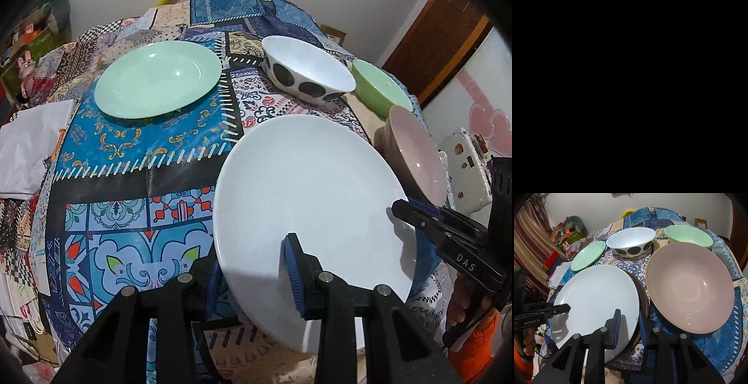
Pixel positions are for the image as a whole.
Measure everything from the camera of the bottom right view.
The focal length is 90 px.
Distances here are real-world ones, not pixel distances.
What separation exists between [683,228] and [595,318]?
347 millimetres

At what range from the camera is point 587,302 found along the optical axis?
6.41 inches

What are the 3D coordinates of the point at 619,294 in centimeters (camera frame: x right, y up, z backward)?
(-1.5, -0.7, -14.8)

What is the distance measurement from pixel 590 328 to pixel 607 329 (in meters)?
0.078

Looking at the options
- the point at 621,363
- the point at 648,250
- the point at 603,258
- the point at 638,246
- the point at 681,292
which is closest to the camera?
the point at 621,363

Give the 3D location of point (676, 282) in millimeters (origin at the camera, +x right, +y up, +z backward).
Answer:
(90, 16, -153)

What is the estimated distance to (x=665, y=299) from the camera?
0.430ft

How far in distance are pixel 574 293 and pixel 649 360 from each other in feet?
0.640

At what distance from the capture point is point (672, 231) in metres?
0.210

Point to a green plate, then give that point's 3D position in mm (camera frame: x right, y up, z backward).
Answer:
(588,256), at (-174, 149, -350)

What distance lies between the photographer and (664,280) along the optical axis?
152 mm

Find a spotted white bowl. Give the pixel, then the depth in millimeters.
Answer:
(631,240), 274 millimeters

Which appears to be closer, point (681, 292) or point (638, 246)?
point (681, 292)

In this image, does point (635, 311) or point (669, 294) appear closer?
point (635, 311)

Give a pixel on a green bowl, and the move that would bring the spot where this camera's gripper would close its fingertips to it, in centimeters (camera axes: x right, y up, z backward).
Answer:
(688, 233), offset (19.2, 22.0, -7.2)

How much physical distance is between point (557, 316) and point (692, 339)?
0.847 feet

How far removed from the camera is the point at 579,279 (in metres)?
0.186

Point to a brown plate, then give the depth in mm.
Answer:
[643,296], 140 mm

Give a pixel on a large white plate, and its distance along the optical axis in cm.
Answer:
[596,293], 16.7 cm

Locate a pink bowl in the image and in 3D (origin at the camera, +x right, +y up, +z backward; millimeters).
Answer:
(689, 287), at (114, 6, -140)

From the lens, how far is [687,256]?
13.9 cm

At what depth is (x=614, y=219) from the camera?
47.41 inches

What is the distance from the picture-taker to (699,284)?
13.4 cm
